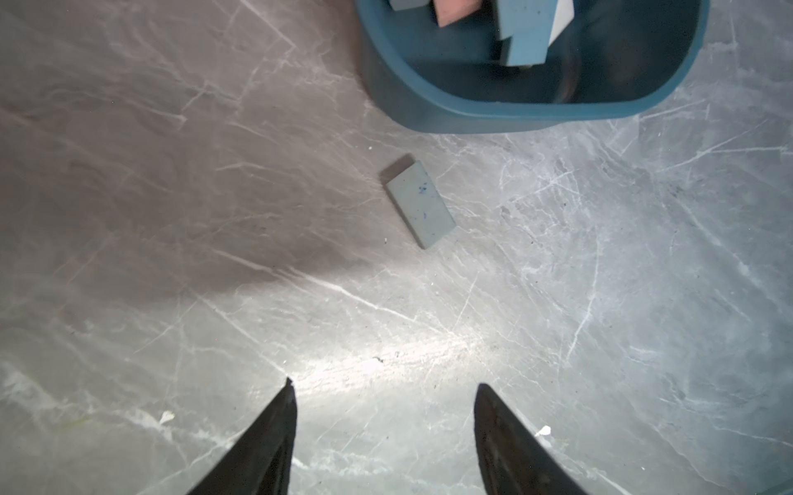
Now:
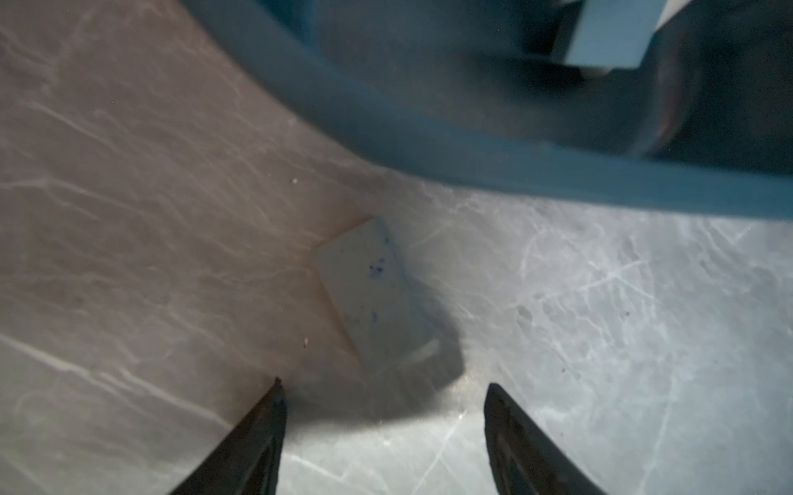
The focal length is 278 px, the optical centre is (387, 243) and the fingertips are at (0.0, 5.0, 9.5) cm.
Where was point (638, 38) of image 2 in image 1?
[542, 48]
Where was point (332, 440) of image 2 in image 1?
[406, 297]
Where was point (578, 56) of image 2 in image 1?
[513, 61]
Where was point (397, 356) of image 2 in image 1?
[439, 238]
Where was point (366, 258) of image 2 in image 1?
[416, 183]
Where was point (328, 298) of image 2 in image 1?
[398, 208]
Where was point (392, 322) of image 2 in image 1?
[434, 218]
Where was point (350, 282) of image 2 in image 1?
[410, 197]
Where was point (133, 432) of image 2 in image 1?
[298, 302]
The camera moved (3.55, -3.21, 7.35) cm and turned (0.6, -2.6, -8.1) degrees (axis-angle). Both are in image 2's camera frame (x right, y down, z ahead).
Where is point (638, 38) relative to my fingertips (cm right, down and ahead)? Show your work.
In image 1: (542, 48)
Lens distortion: small
With the camera's turn undone = (542, 48) rotated by (-0.6, 2.6, 8.1) degrees = (584, 72)
Disparity in x = 584 - 638 = -54 px
Pixels from centre = 584 - 387 = 197 px
Depth = (focal length × move right - pixels from centre × move ahead) / disparity = (278 × 3.55 - 197 × 7.35) / (-54) = (986.9 - 1447.95) / (-54) = -461.05 / (-54) = 8.5 cm
Right of the camera ≈ 7.7 cm
Down from the camera ≈ -5.9 cm
From the fingertips = (right, down, depth) - fingertips = (7.7, -5.9, 8.5) - (0.0, 5.0, 9.5) = (7.7, -10.9, -1.0) cm
Between the fingers? no
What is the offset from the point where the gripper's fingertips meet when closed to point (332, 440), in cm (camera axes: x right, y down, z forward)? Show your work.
In image 1: (406, 297)
Lens distortion: small
With the camera's turn undone = (406, 297) rotated by (-0.6, 2.6, 8.1) degrees = (411, 303)
Disparity in y = 303 - 440 = -137 px
Pixels from centre = 303 - 243 = 60 px
Depth = (focal length × move down - pixels from centre × move ahead) / disparity = (278 × (-3.21) - 60 × 7.35) / (-137) = (-892.38 - 441) / (-137) = -1333.38 / (-137) = 9.7 cm
Right of the camera ≈ -1.9 cm
Down from the camera ≈ 6.5 cm
From the fingertips = (right, down, depth) - fingertips = (-1.9, 6.5, 9.7) - (0.0, 5.0, 9.5) = (-1.9, 1.5, 0.2) cm
Between the fingers? maybe
